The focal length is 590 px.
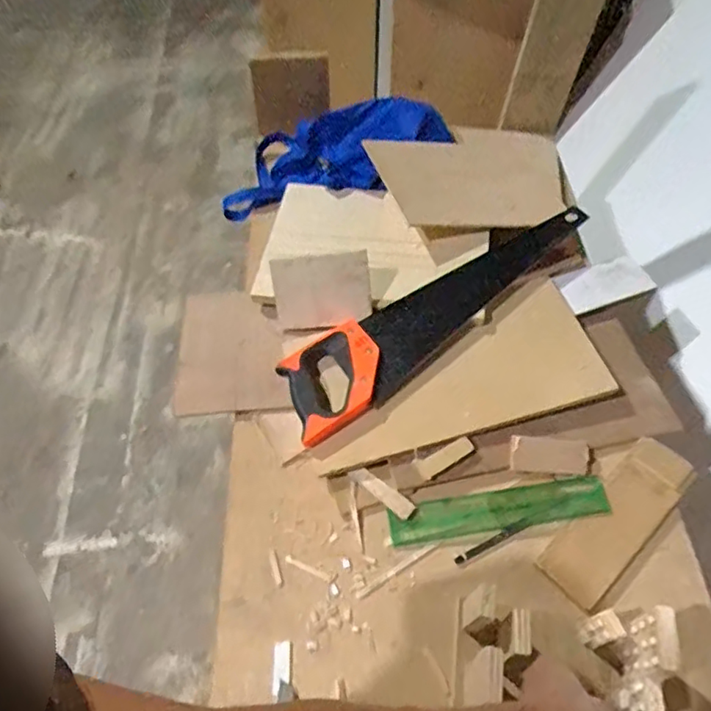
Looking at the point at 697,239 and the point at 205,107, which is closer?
the point at 697,239

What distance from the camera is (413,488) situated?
686 millimetres

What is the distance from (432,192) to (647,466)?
45.8 centimetres

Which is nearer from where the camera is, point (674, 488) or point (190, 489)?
point (674, 488)

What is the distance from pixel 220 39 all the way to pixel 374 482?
155.5cm

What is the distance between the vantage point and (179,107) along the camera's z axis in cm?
179.0

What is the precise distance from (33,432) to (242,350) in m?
1.141

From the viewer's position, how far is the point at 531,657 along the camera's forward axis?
0.518 meters

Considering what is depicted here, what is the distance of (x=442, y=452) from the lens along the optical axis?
0.695m

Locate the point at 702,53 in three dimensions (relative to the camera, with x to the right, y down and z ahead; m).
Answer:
(0.666, -0.580, 1.123)

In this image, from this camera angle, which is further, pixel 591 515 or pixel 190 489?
pixel 190 489

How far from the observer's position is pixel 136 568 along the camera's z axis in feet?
4.615

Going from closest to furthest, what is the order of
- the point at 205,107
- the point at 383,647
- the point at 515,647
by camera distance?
1. the point at 515,647
2. the point at 383,647
3. the point at 205,107

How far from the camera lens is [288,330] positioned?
783mm

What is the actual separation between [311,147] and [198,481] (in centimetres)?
99.6

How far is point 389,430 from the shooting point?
0.705 meters

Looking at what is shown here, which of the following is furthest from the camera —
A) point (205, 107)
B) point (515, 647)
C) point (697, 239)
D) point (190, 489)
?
point (205, 107)

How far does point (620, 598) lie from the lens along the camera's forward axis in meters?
0.630

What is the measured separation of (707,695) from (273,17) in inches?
65.93

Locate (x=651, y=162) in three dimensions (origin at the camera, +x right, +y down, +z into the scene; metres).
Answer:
(0.621, -0.405, 1.230)

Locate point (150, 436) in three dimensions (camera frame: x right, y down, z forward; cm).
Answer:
(-55.2, 21.9, 157.8)

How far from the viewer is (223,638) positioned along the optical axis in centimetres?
61.5

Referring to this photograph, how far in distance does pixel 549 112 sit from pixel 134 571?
1.334 metres
